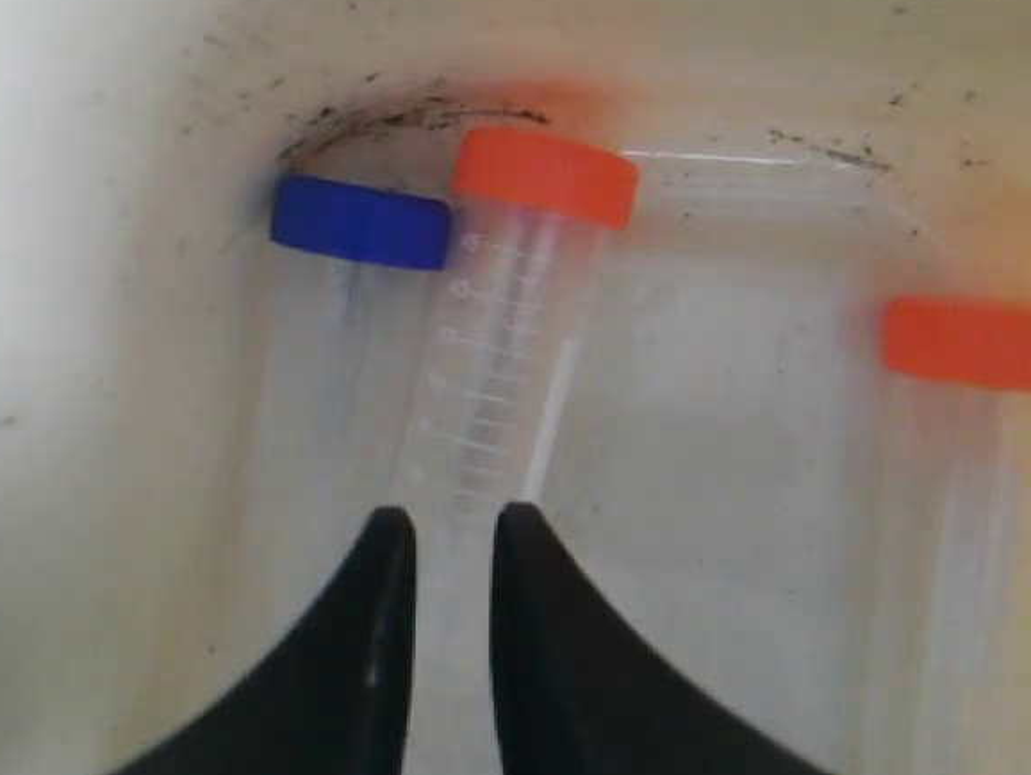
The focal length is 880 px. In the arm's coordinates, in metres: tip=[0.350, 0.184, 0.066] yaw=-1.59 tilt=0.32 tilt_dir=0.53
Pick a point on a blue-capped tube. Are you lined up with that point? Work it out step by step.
Blue-capped tube: at (355, 220)
Where the gripper would land: (501, 462)
Gap right in the picture ≈ -0.026 m
Gap up in the picture ≈ 0.049 m
Picture right, in the arm's axes = (cos(yaw), sin(yaw)) = (cos(-1.59), sin(-1.59)) = (-0.019, -1.000)
Picture up, in the arm's axes = (-sin(yaw), cos(yaw)) = (1.000, -0.019)
Move = gap right · picture right + gap up · picture up = -0.026 · (-0.019, -1.000) + 0.049 · (1.000, -0.019) = (0.049, 0.025) m
Target = tip + move = (0.350, 0.184) + (0.049, 0.025) = (0.399, 0.209) m
Distance to move = √(0.049² + 0.025²) = 0.055 m
Lined up (within 0.02 m)? 0.055 ≥ 0.02, so no
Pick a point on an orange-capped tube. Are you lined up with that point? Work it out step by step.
Orange-capped tube: at (505, 336)
Where the gripper would land: (501, 462)
Gap right in the picture ≈ 0.001 m
Gap up in the picture ≈ 0.026 m
Picture right, in the arm's axes = (cos(yaw), sin(yaw)) = (cos(-1.59), sin(-1.59)) = (-0.019, -1.000)
Picture up, in the arm's axes = (-sin(yaw), cos(yaw)) = (1.000, -0.019)
Move = gap right · picture right + gap up · picture up = 0.001 · (-0.019, -1.000) + 0.026 · (1.000, -0.019) = (0.026, -0.001) m
Target = tip + move = (0.350, 0.184) + (0.026, -0.001) = (0.376, 0.183) m
Distance to move = √(0.026² + (-0.001)²) = 0.026 m
Lined up (within 0.02 m)? 0.026 ≥ 0.02, so no
